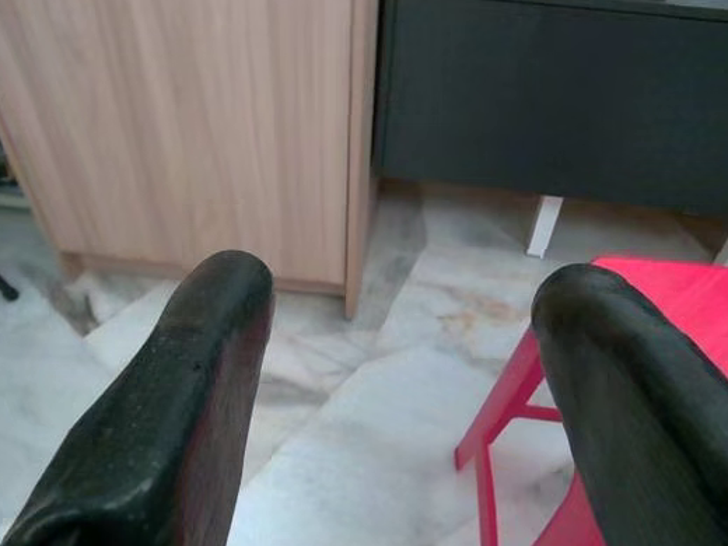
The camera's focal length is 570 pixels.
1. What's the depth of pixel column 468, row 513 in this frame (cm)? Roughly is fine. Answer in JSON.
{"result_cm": 81}
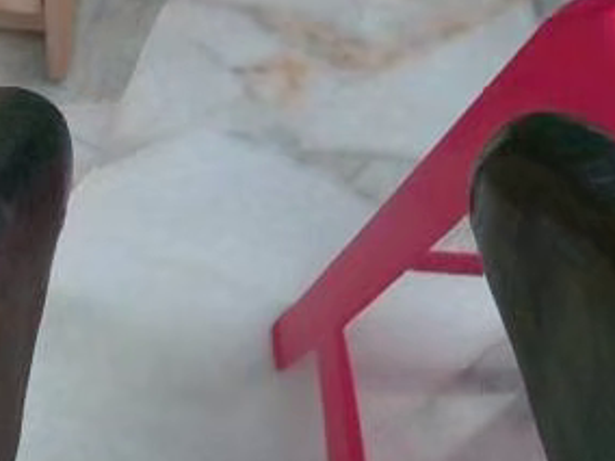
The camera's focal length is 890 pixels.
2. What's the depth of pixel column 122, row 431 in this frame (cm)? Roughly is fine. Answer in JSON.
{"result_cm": 66}
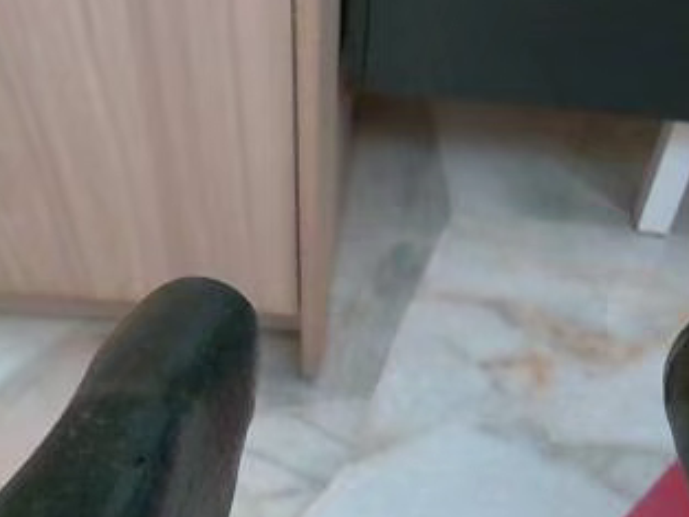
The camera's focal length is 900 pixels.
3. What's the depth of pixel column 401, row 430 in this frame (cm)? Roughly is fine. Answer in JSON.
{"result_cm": 82}
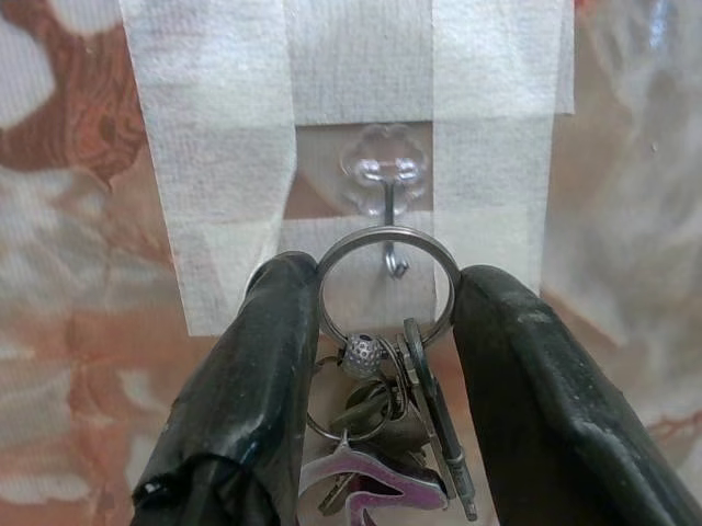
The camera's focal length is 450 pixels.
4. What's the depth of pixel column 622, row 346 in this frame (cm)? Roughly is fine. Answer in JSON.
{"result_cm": 15}
